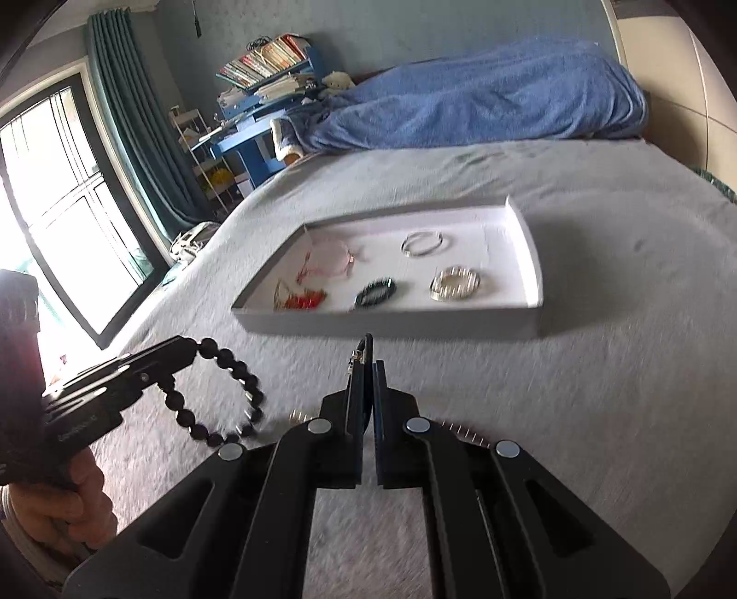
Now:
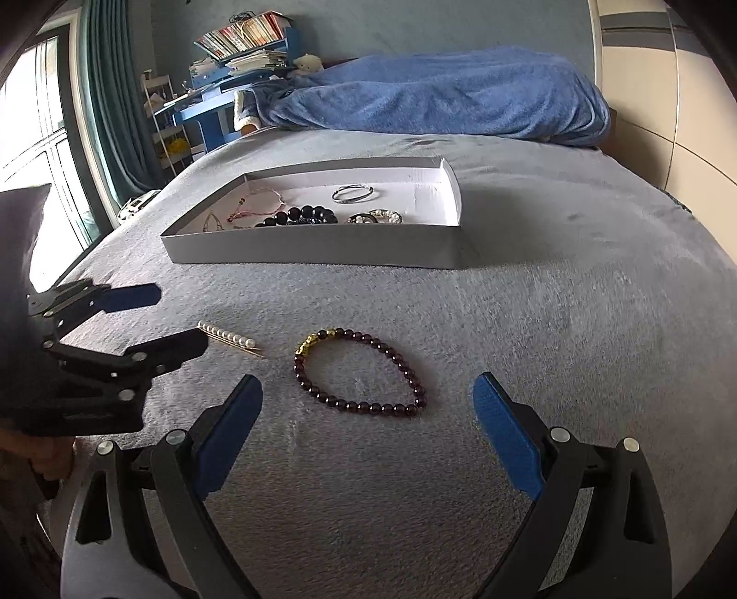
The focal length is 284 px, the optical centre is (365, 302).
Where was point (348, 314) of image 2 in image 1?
[443, 399]
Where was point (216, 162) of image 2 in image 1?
[266, 200]
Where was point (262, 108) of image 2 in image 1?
[302, 135]
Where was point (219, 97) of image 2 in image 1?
[255, 126]
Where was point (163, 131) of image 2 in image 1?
[203, 164]
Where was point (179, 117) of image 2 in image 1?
[217, 149]
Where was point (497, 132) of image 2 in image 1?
[542, 134]
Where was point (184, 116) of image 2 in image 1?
[223, 148]
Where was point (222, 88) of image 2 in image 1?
[256, 116]
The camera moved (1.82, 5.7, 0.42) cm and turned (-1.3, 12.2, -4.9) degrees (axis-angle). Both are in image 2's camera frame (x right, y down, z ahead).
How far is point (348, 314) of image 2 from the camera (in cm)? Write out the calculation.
In image 1: (443, 399)
Lens distortion: too large to triangulate
Depth by eye: about 18.1 cm
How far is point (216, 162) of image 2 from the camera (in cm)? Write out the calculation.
In image 1: (266, 200)
Lens distortion: too large to triangulate
Depth by eye: about 61.1 cm
